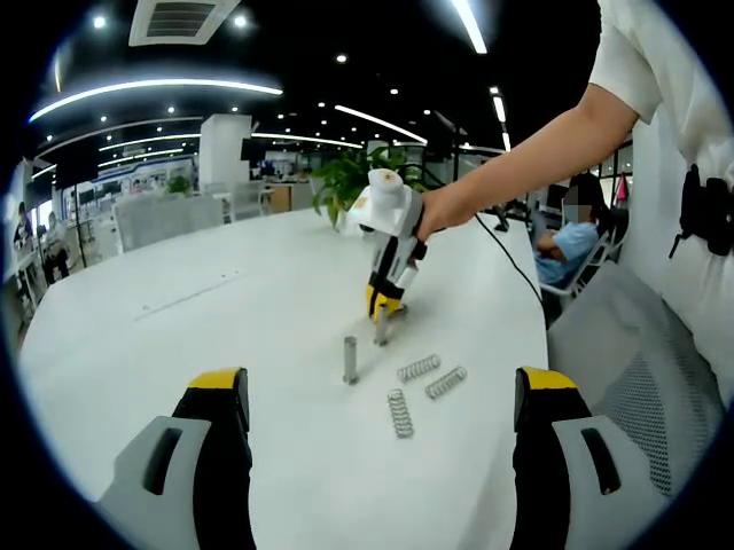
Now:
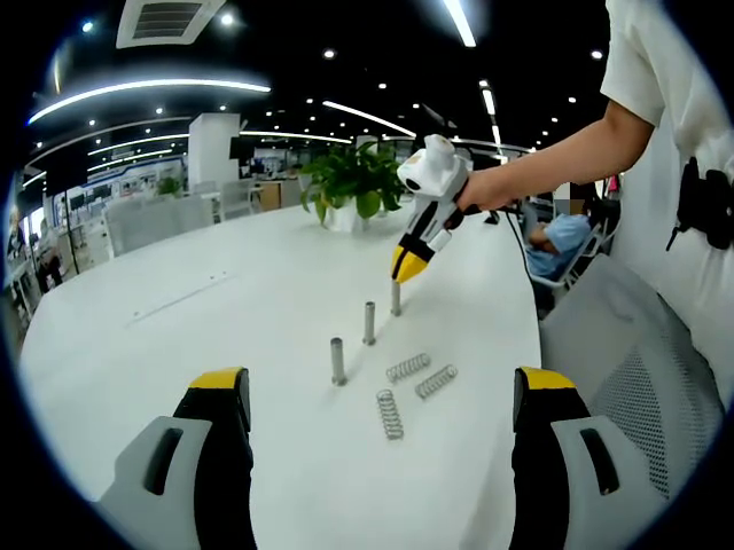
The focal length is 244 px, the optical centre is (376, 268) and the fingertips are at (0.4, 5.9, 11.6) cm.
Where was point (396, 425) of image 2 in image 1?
[406, 424]
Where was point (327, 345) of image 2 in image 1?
[339, 344]
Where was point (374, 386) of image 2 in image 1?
[385, 386]
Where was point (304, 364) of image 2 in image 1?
[314, 363]
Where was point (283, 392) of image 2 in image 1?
[292, 390]
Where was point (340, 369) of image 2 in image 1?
[352, 368]
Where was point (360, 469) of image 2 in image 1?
[368, 467]
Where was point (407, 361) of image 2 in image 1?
[418, 362]
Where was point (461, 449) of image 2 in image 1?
[468, 449]
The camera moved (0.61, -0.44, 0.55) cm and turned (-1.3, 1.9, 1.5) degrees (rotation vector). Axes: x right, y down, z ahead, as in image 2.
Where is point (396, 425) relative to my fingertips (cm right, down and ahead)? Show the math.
Same point in image 1: (406, 424)
Lens distortion: noticeable, but triangulation still works here
Without the rotation = (406, 424) rotated by (1.3, -1.9, -1.5) degrees = (401, 415)
Disparity in y = 415 - 425 = -10 px
Pixels from centre = 415 - 268 = 147 px
Depth = (focal length * move down - pixels from centre * move ahead) / disparity = (244 * (-0.44) - 147 * 0.55) / (-10) = (-107.36 - 80.85) / (-10) = -188.21 / (-10) = 18.8 cm
Right of the camera ≈ 1.8 cm
Down from the camera ≈ 14.4 cm
Offset = (right, down, depth) - fingertips = (1.8, 14.4, 18.8) - (0.4, 5.9, 11.6) = (1.4, 8.5, 7.2) cm
If I closed now, would that point be between the fingertips? no
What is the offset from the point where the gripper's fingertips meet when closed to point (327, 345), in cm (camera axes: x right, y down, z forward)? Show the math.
Same point in image 1: (339, 344)
Lens distortion: small
Without the rotation = (339, 344) rotated by (1.3, -1.9, -1.5) degrees = (333, 339)
Disparity in x = 333 - 327 = 6 px, too small to triangulate
Depth ≈ 29.5 cm
Right of the camera ≈ -6.3 cm
Down from the camera ≈ 9.9 cm
Offset = (right, down, depth) - fingertips = (-6.3, 9.9, 29.5) - (0.4, 5.9, 11.6) = (-6.7, 4.0, 17.9) cm
If I closed now, would that point be between the fingertips? no
